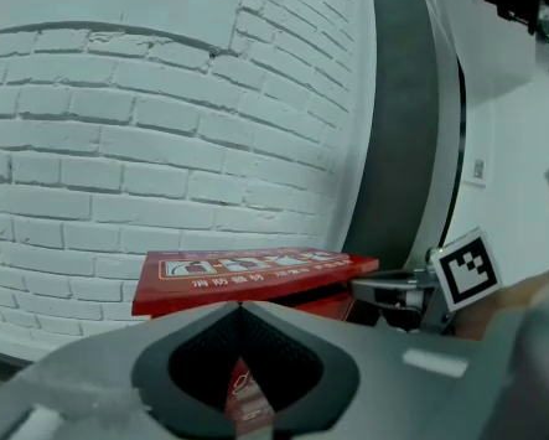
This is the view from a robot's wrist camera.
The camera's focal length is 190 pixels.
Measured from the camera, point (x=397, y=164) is 46.8 centimeters away.
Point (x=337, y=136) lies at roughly 49.8 centimeters from the camera.
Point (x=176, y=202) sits 32.5 centimeters from the camera.
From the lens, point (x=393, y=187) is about 47.9 centimeters away.
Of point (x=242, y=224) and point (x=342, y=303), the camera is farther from point (x=242, y=224).
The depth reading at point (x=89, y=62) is 15.2 centimeters.
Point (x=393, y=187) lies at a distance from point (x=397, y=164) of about 6.3 centimeters.
